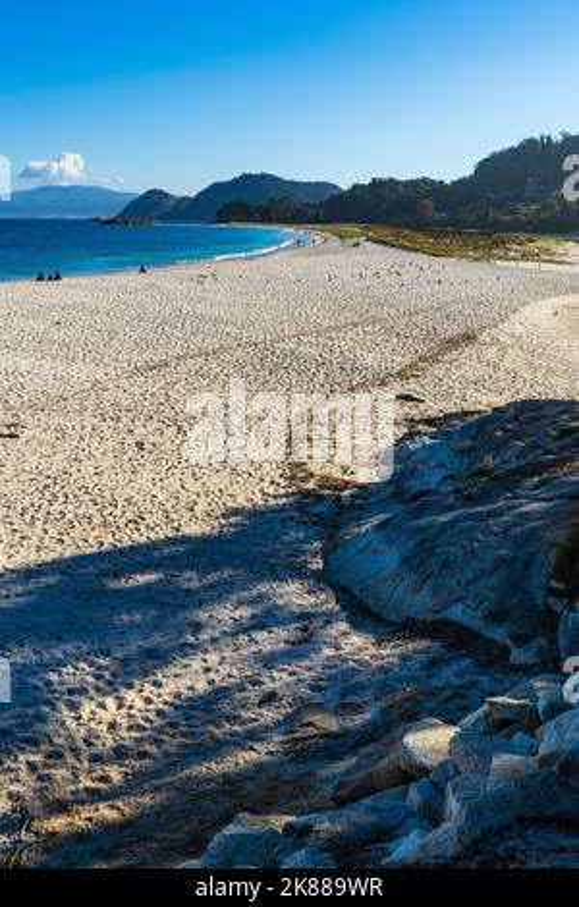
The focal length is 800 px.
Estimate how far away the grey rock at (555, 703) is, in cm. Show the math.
Endpoints: (539, 718), (570, 704)
Actual size ≈ 24.1 cm
Size in the image = √((570 - 539)² + (718 - 704)²) = 34 px
Depth = focal length · actual size / size in the image = 800 · 24.1 / 34 = 567.1 cm
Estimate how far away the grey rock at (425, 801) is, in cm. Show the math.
Endpoints: (427, 777), (427, 821)
Actual size ≈ 29.0 cm
Size in the image = 821 - 777 = 44 px
Depth = focal length · actual size / size in the image = 800 · 29.0 / 44 = 527.3 cm
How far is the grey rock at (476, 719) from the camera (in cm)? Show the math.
Endpoints: (459, 721), (499, 721)
Actual size ≈ 30.3 cm
Size in the image = 499 - 459 = 40 px
Depth = focal length · actual size / size in the image = 800 · 30.3 / 40 = 606.0 cm
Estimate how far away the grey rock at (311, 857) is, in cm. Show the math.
Endpoints: (281, 864), (336, 864)
Actual size ≈ 32.7 cm
Size in the image = 336 - 281 = 55 px
Depth = focal length · actual size / size in the image = 800 · 32.7 / 55 = 475.6 cm
